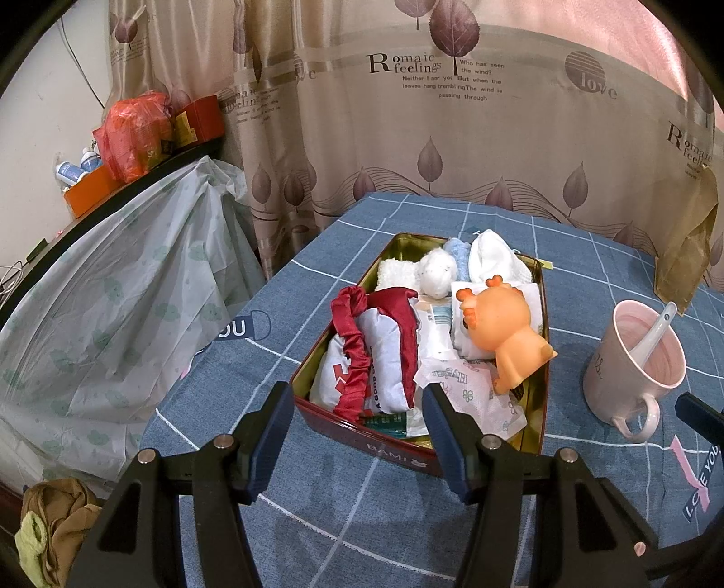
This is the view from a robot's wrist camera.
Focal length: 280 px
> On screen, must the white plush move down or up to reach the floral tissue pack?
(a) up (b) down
b
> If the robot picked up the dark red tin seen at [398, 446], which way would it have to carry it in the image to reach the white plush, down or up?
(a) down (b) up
b
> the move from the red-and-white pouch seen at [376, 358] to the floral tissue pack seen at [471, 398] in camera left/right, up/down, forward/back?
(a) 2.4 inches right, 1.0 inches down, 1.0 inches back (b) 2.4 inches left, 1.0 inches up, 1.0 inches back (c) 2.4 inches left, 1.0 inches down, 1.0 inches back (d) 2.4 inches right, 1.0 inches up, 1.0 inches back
a
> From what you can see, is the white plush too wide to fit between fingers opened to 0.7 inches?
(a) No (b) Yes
b
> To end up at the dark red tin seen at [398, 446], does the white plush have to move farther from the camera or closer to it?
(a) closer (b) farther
a
